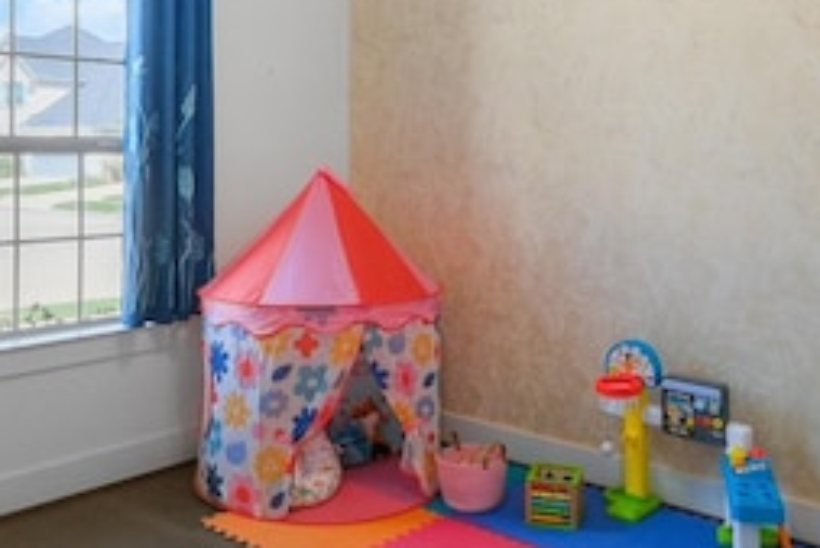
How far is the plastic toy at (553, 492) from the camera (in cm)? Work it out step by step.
Opposite edges: (553, 464), (553, 528)
Real size ~ 20.1 cm
Size in pixels = 528 - 464 = 64 px
Focal length ~ 910 px
Distance from the camera = focal length * real size / size in pixels = 910 * 20.1 / 64 = 285.8 cm
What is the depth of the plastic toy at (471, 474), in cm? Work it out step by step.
Opposite edges: (471, 442), (471, 514)
Real size ~ 23.7 cm
Size in pixels = 514 - 442 = 72 px
Distance from the camera = focal length * real size / size in pixels = 910 * 23.7 / 72 = 299.5 cm
